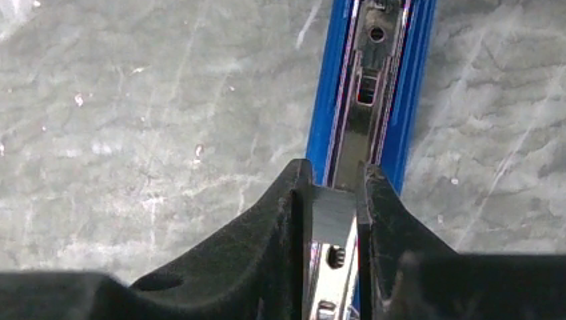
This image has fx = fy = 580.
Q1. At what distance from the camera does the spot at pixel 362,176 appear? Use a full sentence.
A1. The spot at pixel 362,176 appears at a camera distance of 0.135 meters.

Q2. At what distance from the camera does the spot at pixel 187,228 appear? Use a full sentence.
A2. The spot at pixel 187,228 appears at a camera distance of 0.226 meters.

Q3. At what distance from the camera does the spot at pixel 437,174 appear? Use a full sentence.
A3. The spot at pixel 437,174 appears at a camera distance of 0.198 meters.

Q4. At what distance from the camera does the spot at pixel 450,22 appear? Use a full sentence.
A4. The spot at pixel 450,22 appears at a camera distance of 0.181 meters.

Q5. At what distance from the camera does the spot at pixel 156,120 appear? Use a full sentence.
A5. The spot at pixel 156,120 appears at a camera distance of 0.215 meters.

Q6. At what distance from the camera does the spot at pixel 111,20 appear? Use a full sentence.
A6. The spot at pixel 111,20 appears at a camera distance of 0.206 meters.

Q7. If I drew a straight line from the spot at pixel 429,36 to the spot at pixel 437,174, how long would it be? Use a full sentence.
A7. The segment joining the spot at pixel 429,36 and the spot at pixel 437,174 has a length of 0.048 meters.

